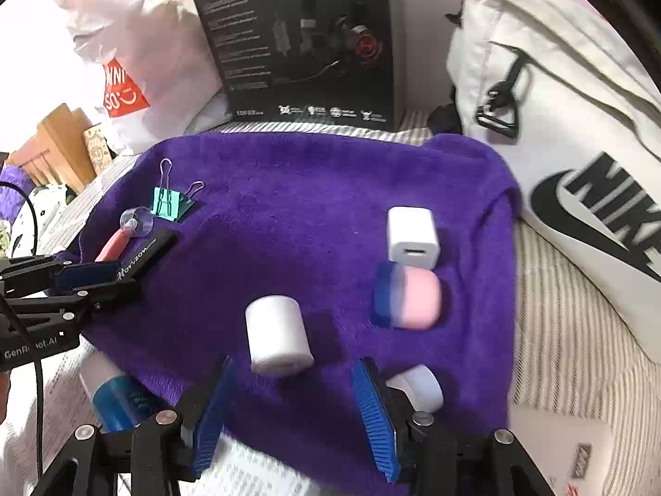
1. To give the white cylinder at [277, 337] more sideways clearance from the small white cap at [419, 383], which way should the white cylinder at [277, 337] be slid in the image, right or left?
left
2. Moving a pointer rightward across the image, is the white cylinder at [277, 337] reached after the small white cap at [419, 383]?
no
